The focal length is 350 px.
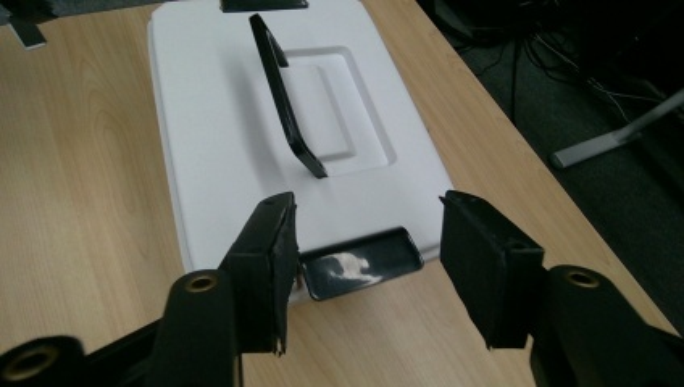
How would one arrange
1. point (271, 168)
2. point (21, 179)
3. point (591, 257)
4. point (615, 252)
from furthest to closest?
point (615, 252) > point (591, 257) > point (21, 179) > point (271, 168)

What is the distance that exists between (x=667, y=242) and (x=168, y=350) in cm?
175.2

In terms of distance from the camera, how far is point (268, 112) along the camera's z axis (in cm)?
24.6

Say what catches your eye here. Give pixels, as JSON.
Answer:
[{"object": "black latch", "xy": [360, 262]}]

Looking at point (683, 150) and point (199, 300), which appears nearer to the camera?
point (199, 300)

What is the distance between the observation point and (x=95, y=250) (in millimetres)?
312

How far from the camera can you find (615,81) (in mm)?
1568

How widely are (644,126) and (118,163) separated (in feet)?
5.642

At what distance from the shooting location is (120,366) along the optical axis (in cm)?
6.0

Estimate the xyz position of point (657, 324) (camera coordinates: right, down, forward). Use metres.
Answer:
(0.358, 0.150, 0.396)

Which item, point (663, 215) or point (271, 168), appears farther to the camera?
point (663, 215)

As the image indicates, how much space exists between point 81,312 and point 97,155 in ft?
0.498

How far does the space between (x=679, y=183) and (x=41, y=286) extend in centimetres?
200.0

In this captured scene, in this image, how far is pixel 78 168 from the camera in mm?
340

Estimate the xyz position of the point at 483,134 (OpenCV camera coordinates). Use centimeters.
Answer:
(18.7, -7.7, 46.2)

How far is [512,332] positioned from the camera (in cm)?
7.3

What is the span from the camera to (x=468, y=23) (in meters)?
1.538

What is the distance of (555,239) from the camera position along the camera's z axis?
1.356 feet
